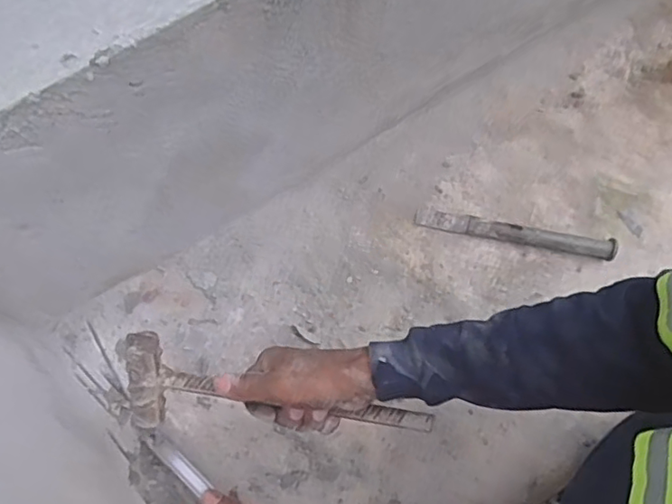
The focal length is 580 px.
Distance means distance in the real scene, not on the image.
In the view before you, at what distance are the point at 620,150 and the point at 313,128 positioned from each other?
0.428 metres

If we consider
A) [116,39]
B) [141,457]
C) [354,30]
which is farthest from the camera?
[141,457]

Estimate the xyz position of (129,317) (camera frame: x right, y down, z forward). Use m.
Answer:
(-0.236, 0.075, 0.666)

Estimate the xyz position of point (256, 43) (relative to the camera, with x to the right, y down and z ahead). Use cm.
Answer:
(-6.4, -16.5, 46.3)

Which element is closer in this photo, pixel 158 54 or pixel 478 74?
pixel 158 54

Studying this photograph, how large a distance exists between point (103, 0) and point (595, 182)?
62.3 cm

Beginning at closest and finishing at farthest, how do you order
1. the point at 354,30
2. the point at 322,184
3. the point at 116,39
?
the point at 116,39 < the point at 354,30 < the point at 322,184

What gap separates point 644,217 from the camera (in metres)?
0.744

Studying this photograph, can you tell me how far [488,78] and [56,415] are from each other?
64.3cm

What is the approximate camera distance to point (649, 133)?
785mm

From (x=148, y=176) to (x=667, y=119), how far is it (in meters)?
0.676

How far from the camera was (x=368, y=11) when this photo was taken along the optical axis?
0.514 m

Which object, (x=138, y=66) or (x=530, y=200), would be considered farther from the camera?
(x=530, y=200)

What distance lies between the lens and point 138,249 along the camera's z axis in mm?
628

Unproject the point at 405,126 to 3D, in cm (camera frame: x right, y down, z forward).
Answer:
(9.0, -16.4, 75.9)

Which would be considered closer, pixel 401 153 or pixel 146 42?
pixel 146 42

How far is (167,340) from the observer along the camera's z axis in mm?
666

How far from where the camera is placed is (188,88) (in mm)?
457

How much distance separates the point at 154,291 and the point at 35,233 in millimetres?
201

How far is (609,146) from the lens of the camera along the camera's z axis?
77.6 centimetres

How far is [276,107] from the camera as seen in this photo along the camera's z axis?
1.810 ft

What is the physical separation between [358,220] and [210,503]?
14.23 inches

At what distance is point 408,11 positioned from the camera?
1.824 feet
